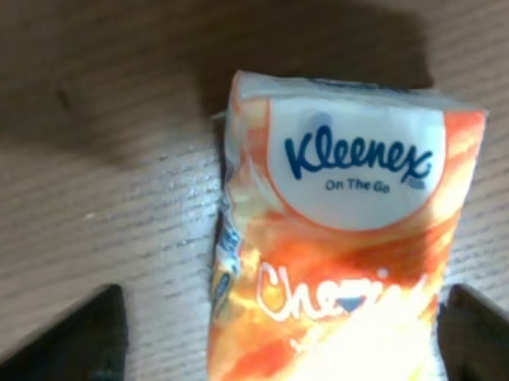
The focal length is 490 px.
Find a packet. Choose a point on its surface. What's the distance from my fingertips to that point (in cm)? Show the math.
Where the fingertips would meet: pixel (277, 310), depth ≈ 9.5 cm
Packet: pixel (351, 153), depth ≈ 9.1 cm
Forward = object depth - fingertip depth = 9.1 - 9.5 = -0.4 cm
Right of the fingertips ≈ 1.4 cm
Down from the fingertips ≈ -3.1 cm
Distance = √(forward² + right² + down²) = √((-0.4)² + 1.4² + (-3.1)²) = 3.4 cm
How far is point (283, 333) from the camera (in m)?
0.10
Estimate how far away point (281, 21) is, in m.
0.12
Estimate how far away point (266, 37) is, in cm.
11.7
